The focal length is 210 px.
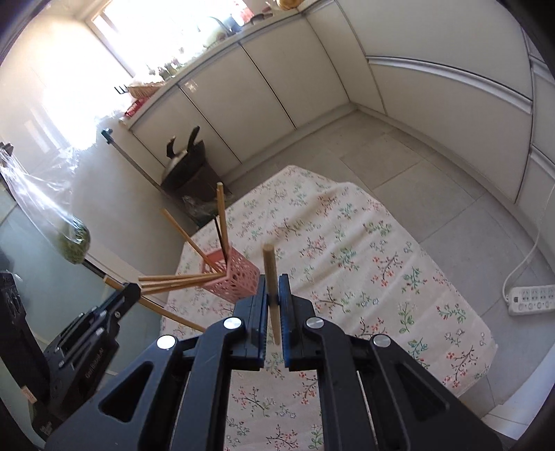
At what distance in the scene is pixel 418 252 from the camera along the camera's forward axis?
284 mm

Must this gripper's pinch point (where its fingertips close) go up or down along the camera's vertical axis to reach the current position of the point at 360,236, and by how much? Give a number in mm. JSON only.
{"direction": "up", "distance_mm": 24}

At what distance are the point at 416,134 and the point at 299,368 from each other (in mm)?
1007

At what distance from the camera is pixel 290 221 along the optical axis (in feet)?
1.517

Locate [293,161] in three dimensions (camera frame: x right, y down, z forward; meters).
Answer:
(0.109, -0.380, 1.144)

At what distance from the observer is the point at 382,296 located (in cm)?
27.7

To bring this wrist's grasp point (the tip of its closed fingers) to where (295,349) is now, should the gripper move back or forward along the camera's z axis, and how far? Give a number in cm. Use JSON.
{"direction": "back", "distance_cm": 6.1}

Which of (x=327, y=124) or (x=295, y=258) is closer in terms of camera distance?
(x=295, y=258)

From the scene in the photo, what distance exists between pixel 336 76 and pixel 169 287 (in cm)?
130.6

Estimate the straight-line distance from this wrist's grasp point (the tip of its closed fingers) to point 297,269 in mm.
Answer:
268

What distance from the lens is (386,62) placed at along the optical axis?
0.531 m

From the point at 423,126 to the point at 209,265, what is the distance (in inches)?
34.31

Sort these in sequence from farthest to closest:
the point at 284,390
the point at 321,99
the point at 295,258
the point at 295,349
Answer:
the point at 321,99
the point at 295,258
the point at 284,390
the point at 295,349

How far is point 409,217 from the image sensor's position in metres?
0.592

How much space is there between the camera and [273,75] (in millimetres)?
933

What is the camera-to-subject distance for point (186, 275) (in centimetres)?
33.9

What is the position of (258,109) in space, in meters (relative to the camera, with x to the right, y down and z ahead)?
(-0.088, -0.671, 1.061)

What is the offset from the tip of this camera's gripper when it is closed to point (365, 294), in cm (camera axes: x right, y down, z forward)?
(13.8, 6.1, 16.4)

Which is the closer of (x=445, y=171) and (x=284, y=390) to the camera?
(x=284, y=390)

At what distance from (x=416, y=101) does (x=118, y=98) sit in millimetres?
1652

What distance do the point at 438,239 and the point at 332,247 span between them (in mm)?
397

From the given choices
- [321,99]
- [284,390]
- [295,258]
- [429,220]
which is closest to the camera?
[284,390]

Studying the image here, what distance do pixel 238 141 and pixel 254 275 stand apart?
3.240 feet

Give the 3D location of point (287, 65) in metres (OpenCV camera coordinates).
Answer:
(0.073, -0.885, 0.903)

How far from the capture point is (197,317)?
44.5 centimetres

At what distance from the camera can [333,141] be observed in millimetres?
1067
